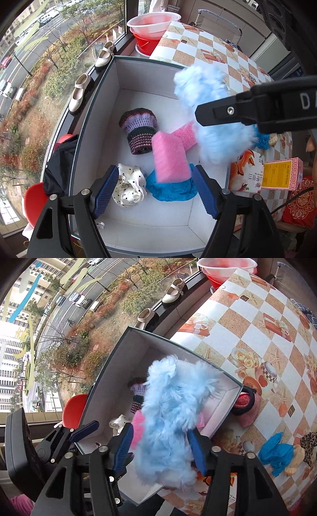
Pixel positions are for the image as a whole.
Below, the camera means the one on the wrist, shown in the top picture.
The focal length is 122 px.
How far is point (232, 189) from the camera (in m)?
0.175
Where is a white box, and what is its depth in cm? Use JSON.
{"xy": [111, 103], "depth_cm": 22.2}
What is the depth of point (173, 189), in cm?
17.2
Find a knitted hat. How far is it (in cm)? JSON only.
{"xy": [138, 129], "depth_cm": 19.0}
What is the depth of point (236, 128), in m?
0.102
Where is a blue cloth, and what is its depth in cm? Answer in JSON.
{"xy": [170, 190], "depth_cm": 17.5}
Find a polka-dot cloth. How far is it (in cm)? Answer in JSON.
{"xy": [130, 187], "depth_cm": 16.8}
